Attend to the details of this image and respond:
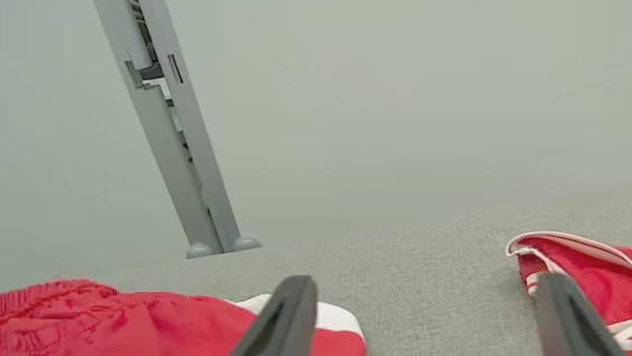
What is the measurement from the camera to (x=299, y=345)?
93 millimetres

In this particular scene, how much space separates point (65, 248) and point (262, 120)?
1.150ft

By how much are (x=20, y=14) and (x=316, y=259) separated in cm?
52.4

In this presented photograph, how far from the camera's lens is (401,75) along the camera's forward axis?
0.74m

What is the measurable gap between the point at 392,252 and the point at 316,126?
1.187 feet

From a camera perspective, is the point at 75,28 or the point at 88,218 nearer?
the point at 75,28

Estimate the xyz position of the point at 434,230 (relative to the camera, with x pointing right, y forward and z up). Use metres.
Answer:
(0.100, 0.455, -0.044)

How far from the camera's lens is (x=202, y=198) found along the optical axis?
817 mm

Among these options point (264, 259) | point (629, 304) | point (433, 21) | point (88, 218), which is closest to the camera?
point (629, 304)

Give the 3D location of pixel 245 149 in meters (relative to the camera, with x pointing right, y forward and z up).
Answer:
(-0.093, 0.786, 0.036)

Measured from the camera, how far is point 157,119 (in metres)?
0.78

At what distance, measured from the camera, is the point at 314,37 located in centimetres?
72.6

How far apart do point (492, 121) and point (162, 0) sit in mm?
443

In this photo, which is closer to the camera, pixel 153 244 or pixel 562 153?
pixel 562 153

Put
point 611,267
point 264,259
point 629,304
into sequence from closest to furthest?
1. point 629,304
2. point 611,267
3. point 264,259

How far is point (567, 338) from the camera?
81 millimetres

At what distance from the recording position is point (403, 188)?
792 millimetres

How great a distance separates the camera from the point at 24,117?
0.79m

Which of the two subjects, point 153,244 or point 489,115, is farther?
point 153,244

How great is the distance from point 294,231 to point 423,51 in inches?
12.28

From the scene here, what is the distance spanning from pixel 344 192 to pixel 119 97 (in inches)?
12.38

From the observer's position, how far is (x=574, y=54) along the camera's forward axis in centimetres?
71.8

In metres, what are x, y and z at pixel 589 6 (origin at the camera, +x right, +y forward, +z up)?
(0.352, 0.696, 0.223)
